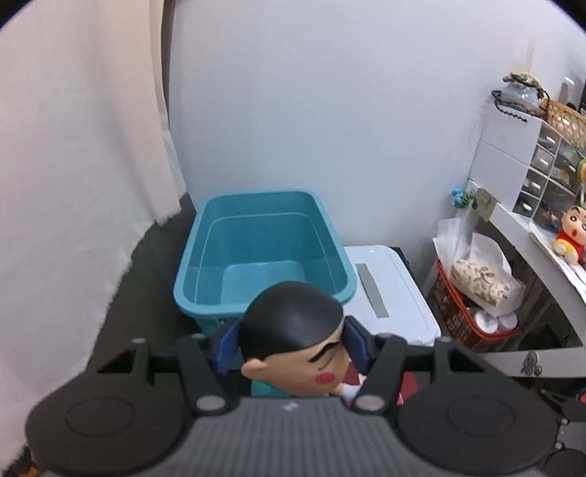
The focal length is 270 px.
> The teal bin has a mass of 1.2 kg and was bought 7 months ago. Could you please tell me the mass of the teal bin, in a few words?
1.2 kg
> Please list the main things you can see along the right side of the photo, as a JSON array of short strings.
["drawer unit", "small toy figure", "red basket", "plastic bag", "white shelf"]
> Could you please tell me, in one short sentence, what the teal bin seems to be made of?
The teal bin seems to be made of plastic.
> Can you measure the point at [435, 168] to the teal bin located at [262, 253]? No need to be exact. Reply in plain English.
About 40 cm apart.
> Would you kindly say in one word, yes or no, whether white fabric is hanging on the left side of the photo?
Yes
